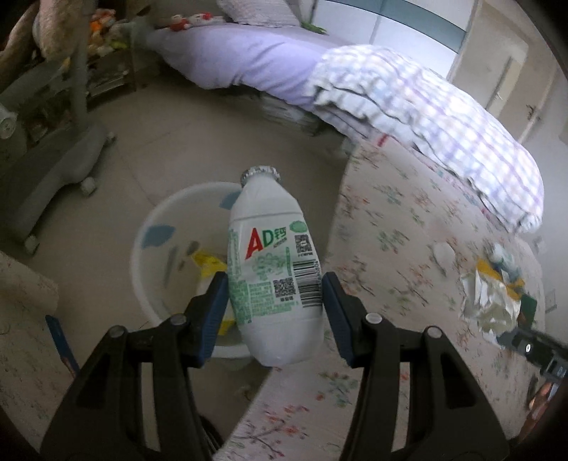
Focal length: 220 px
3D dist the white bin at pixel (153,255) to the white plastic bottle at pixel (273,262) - 17.3 cm
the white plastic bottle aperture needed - 5.0 cm
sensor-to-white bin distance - 21.6 cm
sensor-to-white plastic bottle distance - 11.2 cm
